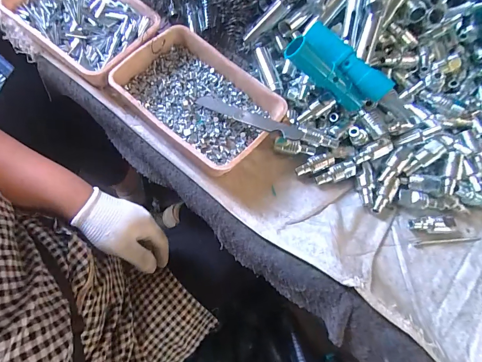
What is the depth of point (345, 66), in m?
0.353
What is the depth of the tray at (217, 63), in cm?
41.1
